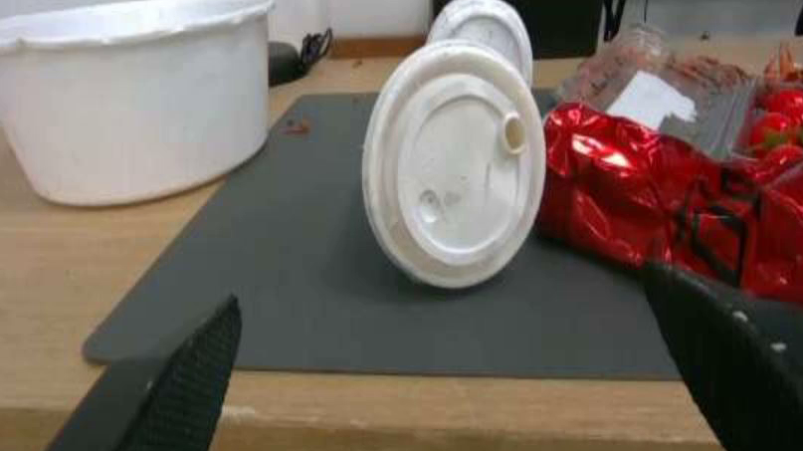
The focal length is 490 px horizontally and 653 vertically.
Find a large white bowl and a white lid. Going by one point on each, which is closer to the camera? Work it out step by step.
Large white bowl: pixel (127, 103), depth ≈ 31.9 cm
White lid: pixel (453, 159), depth ≈ 21.9 cm
Depths: 21.9 < 31.9
Closer to the camera: white lid
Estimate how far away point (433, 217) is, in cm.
22.4
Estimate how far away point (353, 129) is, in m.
0.464
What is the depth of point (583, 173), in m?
0.251
